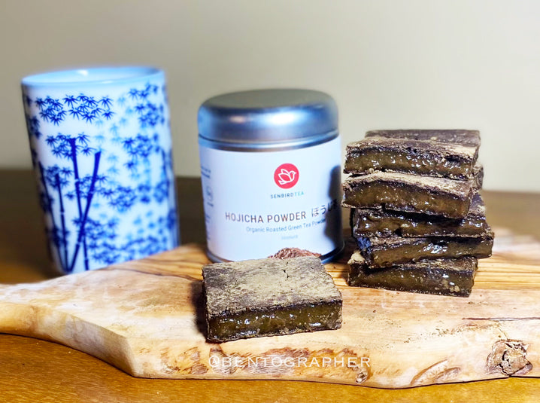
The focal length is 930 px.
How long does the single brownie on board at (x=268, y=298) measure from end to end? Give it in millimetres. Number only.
54
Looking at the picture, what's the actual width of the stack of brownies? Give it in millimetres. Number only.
56
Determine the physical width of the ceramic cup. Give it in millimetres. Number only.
65
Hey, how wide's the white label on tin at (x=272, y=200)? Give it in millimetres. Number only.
61
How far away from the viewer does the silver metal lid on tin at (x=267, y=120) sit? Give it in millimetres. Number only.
403
